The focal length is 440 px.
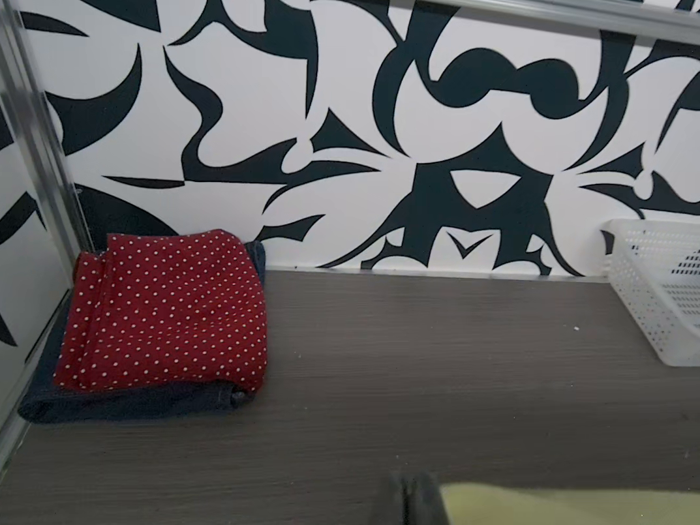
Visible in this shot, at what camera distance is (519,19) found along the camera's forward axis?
21.19 inches

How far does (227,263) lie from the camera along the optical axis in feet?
2.09

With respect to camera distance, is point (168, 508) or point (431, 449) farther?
point (431, 449)

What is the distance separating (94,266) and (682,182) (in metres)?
0.89

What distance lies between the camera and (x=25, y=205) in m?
0.61

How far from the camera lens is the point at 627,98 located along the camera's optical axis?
605mm

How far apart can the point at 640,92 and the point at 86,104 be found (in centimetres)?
76.3

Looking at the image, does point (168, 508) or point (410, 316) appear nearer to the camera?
point (168, 508)

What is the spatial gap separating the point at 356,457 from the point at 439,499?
44.8 cm

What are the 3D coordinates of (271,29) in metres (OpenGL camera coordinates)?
(-0.090, 0.265, -0.542)

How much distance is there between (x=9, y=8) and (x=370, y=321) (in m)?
0.53

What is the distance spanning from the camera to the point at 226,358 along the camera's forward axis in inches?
20.15

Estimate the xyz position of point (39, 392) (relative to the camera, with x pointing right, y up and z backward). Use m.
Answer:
(-0.315, -0.125, -0.499)

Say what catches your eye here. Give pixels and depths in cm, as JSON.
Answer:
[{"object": "folded dark blue denim skirt", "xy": [128, 405], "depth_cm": 51.0}, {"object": "red polka-dot skirt", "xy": [169, 314], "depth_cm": 54.8}]

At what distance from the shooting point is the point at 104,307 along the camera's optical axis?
1.721ft

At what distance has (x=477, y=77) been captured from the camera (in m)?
0.58

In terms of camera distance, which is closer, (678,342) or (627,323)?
(678,342)

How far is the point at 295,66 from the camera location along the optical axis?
1.868ft
